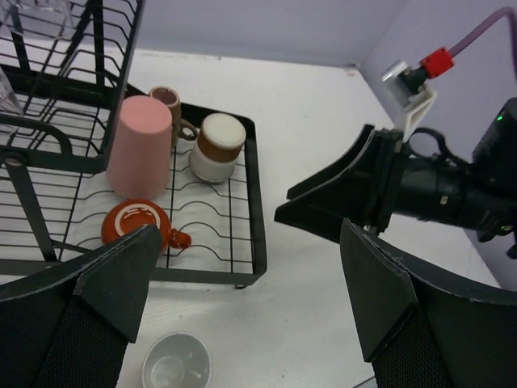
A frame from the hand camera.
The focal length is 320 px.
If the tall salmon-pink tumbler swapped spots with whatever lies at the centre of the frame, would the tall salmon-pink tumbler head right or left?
Right
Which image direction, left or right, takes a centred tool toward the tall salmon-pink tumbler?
Left
